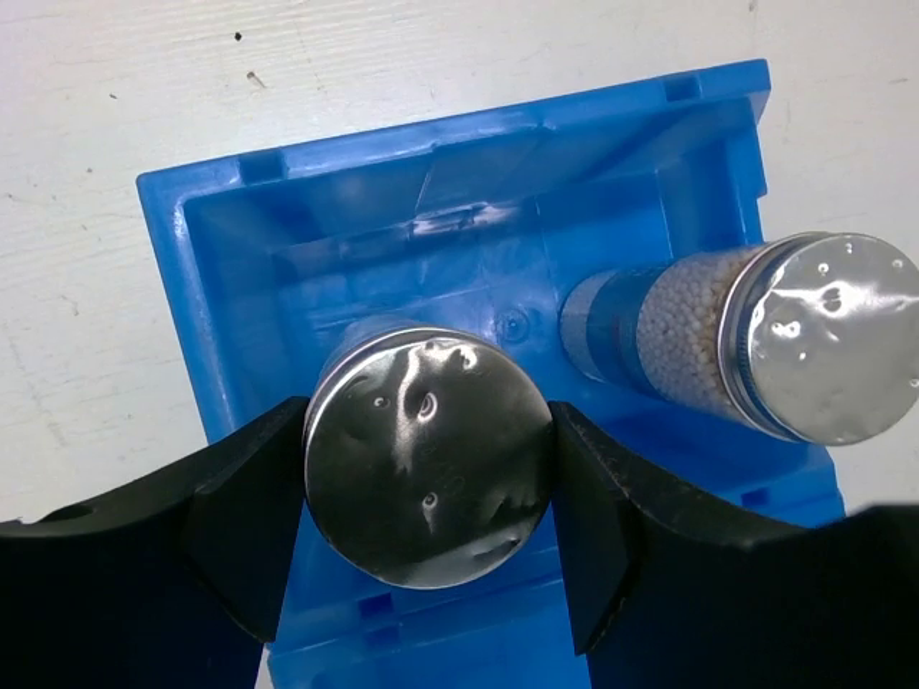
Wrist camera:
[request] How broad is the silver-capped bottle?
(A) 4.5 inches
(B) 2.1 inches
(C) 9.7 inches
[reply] (B) 2.1 inches
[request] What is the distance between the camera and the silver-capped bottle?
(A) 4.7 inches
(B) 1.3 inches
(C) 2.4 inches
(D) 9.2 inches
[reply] (A) 4.7 inches
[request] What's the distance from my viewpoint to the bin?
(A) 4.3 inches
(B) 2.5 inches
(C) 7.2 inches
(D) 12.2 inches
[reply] (C) 7.2 inches
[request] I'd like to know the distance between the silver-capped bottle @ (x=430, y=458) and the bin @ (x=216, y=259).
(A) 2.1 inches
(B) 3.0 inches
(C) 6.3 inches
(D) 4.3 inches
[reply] (D) 4.3 inches
